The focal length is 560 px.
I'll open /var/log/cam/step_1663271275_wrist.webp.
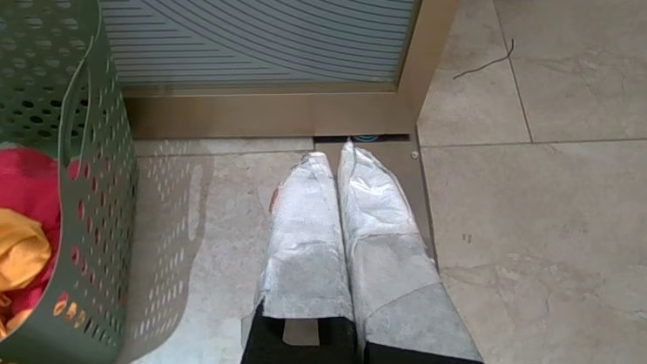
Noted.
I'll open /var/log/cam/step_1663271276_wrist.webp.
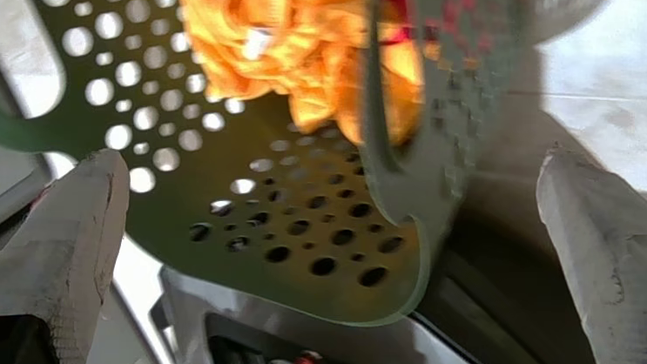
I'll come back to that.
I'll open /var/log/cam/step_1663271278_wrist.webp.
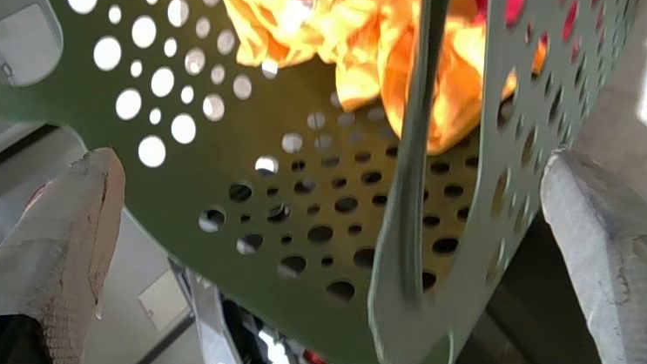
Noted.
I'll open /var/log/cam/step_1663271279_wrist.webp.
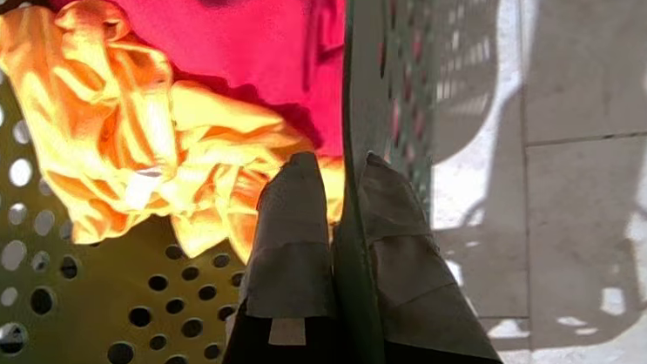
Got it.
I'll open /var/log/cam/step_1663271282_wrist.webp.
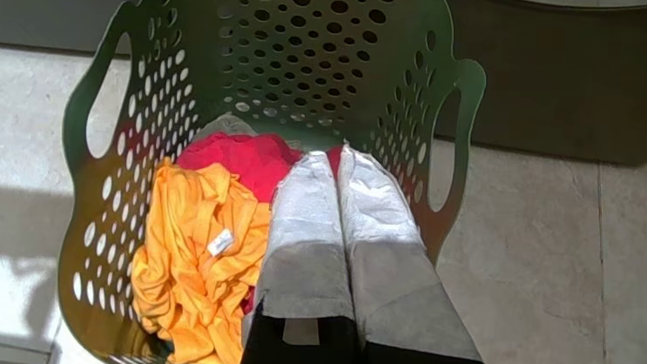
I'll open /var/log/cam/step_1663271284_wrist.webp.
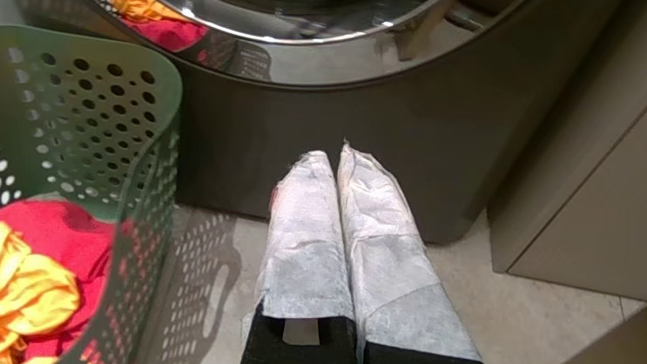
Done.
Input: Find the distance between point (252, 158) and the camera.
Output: ~74.2 cm
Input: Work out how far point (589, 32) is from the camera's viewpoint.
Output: ~56.3 cm
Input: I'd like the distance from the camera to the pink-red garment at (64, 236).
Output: ~62.2 cm
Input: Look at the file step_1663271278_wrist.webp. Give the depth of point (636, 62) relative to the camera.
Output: ~42.9 cm
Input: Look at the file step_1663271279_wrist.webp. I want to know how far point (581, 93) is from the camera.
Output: ~42.3 cm
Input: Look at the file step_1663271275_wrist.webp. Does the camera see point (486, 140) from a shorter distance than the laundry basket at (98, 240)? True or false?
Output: false
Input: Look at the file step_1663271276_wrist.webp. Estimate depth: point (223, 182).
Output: ~49.1 cm
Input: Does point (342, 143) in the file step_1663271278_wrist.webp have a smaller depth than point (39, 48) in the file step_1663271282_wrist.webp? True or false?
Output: true
